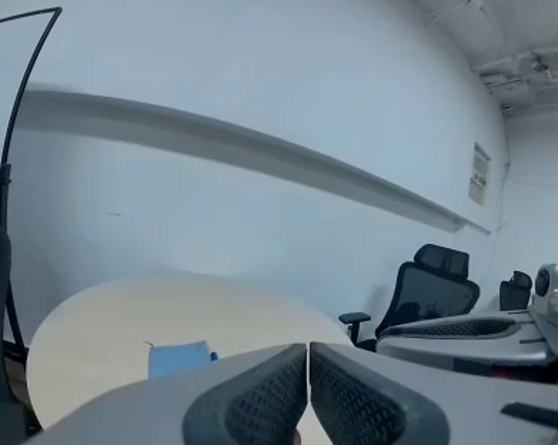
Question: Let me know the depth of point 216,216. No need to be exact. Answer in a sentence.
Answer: Point 216,216 sits about 1.14 meters away.

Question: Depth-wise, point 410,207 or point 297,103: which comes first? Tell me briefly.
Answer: Looks like point 297,103.

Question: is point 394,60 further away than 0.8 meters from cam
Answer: yes

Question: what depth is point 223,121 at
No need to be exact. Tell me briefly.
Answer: Somewhere near 0.97 meters.

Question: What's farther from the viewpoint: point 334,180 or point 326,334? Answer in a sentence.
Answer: Point 334,180 lies farther out.

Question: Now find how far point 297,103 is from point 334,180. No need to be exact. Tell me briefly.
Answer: Around 0.51 meters, point to point.

